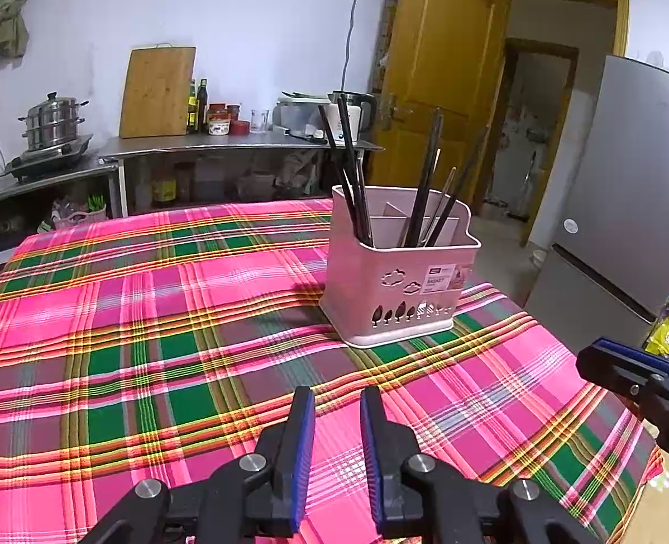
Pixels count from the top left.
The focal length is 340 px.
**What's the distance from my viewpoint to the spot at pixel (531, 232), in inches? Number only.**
111.7

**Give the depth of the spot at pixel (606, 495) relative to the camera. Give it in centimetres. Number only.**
19.3

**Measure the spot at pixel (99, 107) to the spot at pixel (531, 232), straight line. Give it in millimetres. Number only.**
3377

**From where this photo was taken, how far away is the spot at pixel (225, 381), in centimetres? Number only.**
28.0

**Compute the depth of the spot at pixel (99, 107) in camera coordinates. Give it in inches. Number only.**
46.8

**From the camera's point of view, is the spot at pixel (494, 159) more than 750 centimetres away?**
no

